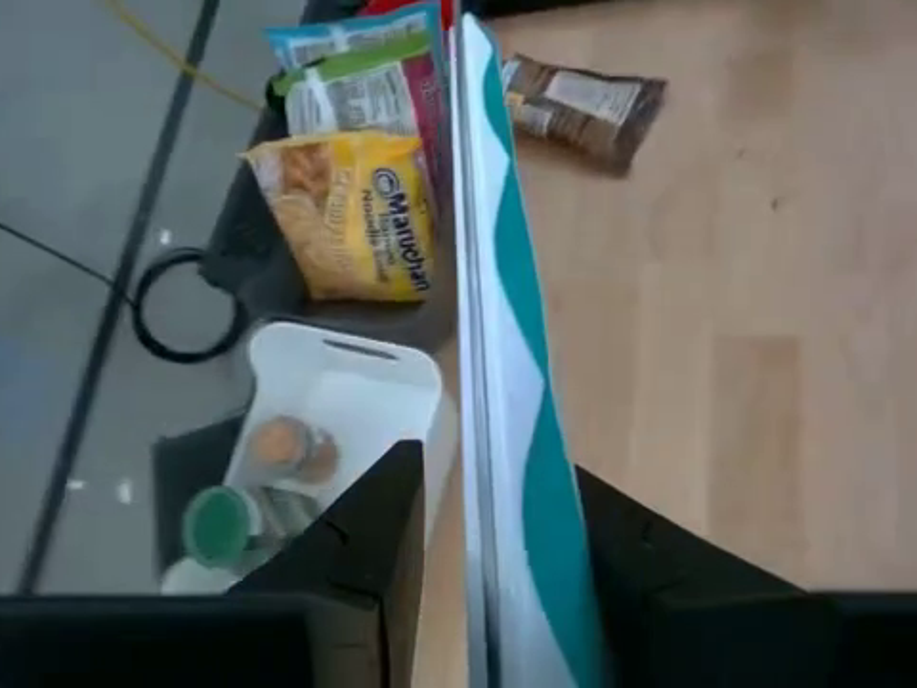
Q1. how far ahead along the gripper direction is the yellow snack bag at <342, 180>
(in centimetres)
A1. 31.3 centimetres

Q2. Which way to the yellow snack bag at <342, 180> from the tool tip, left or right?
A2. left

